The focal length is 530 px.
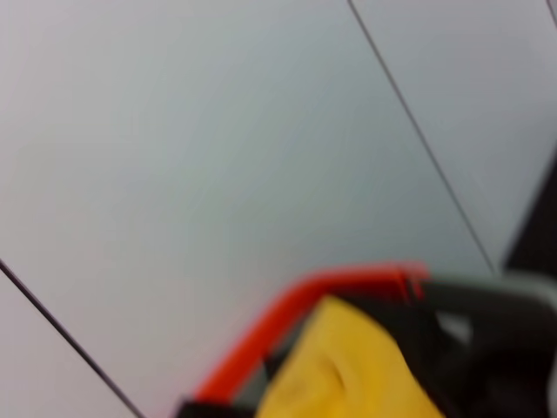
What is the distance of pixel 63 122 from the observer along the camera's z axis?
226mm

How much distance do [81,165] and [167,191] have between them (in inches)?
1.61

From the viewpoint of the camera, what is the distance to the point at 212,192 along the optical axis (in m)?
0.267

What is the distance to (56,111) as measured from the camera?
0.225m

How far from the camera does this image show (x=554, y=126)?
0.467 metres

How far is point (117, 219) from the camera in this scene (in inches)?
9.40

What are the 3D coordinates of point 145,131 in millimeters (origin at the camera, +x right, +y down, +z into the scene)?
(-59, -37, 247)

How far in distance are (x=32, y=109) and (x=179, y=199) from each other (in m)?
0.074

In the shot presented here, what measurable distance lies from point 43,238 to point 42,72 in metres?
0.069

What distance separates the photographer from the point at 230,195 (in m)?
0.273

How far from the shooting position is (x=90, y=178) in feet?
0.762

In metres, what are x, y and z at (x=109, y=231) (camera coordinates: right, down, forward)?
(-0.073, 0.009, 0.237)

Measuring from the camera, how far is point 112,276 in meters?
0.237

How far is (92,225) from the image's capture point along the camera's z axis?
23.3 cm

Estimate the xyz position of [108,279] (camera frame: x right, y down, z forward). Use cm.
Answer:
(-7.3, 3.0, 23.6)
